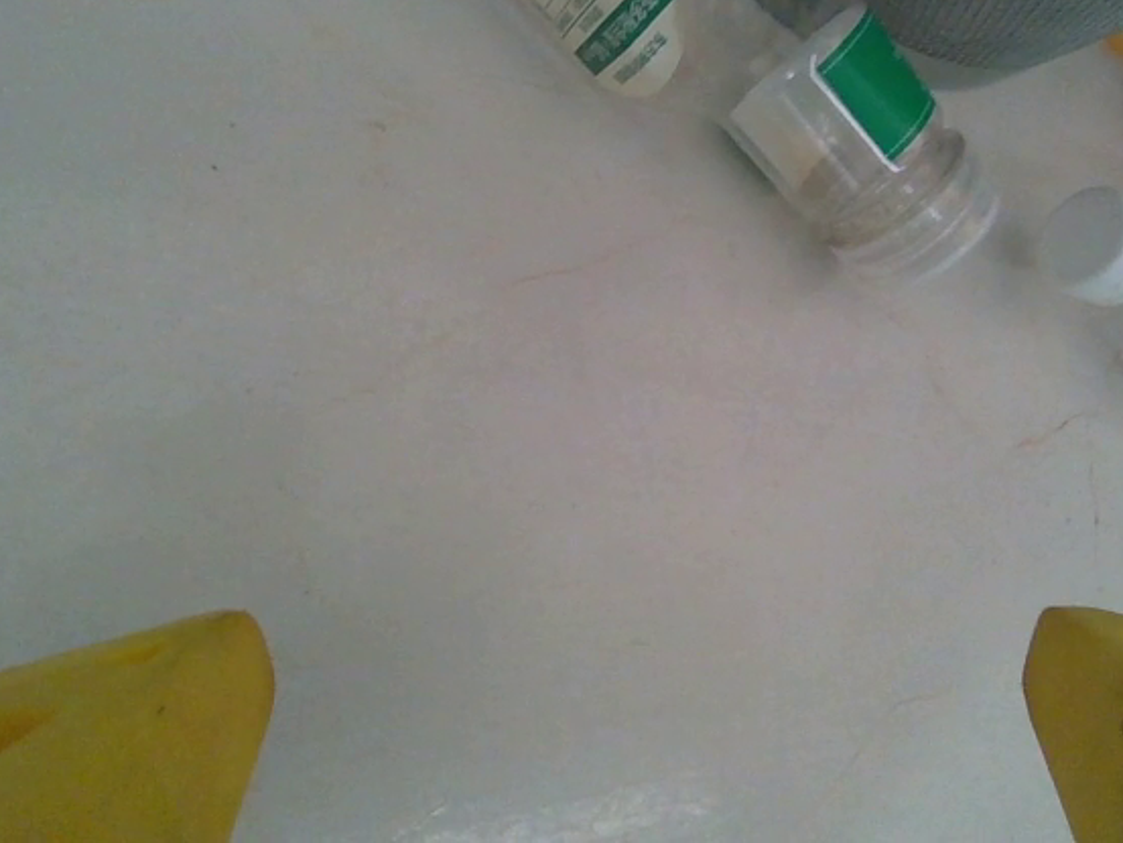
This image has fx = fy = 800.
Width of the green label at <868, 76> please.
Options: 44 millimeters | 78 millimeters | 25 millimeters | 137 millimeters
25 millimeters
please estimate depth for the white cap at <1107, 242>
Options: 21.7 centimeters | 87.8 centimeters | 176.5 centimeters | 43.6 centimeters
21.7 centimeters
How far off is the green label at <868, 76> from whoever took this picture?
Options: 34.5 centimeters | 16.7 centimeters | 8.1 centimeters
16.7 centimeters
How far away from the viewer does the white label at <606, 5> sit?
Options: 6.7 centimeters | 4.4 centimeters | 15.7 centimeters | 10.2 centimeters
15.7 centimeters
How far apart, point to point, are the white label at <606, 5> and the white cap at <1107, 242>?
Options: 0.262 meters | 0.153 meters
0.153 meters
